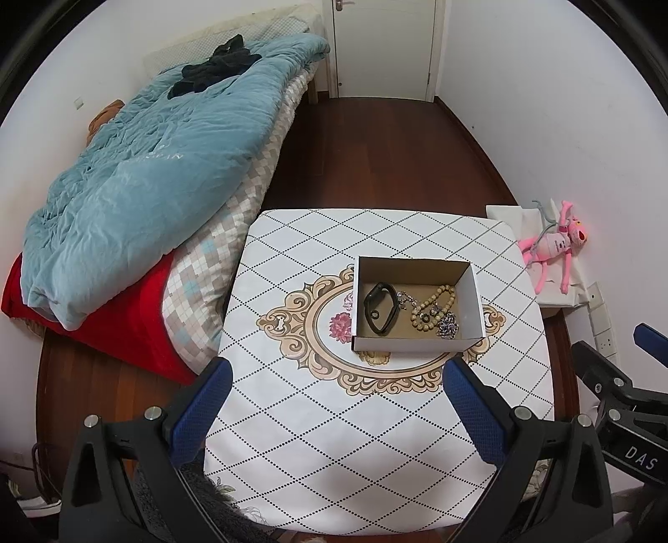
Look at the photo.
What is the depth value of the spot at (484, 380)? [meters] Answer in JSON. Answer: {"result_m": 0.323}
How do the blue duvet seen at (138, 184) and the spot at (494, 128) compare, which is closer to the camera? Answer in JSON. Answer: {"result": "blue duvet seen at (138, 184)"}
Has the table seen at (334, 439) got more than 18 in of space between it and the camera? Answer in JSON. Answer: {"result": false}
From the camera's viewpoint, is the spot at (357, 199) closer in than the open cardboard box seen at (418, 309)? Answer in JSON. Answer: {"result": false}
